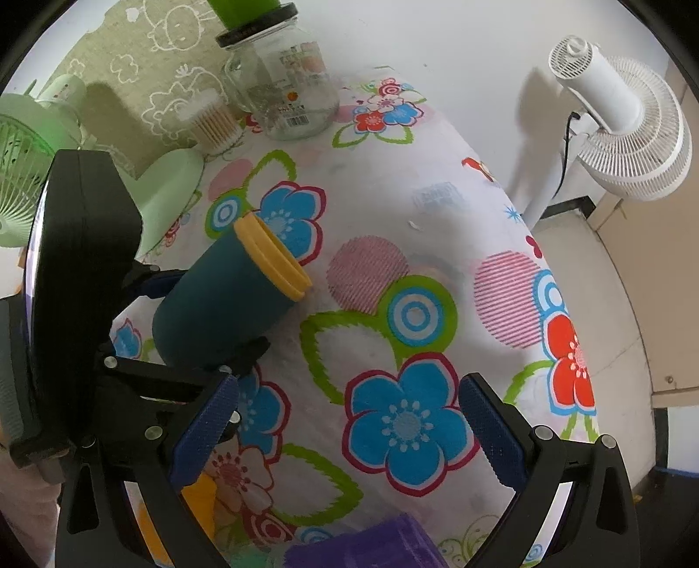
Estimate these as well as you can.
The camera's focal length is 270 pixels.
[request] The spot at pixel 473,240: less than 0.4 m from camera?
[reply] Yes
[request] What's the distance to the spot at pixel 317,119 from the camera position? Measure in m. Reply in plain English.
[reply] The photo places the spot at pixel 317,119 at a depth of 0.212 m.
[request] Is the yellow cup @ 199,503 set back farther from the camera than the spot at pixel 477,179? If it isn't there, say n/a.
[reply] No
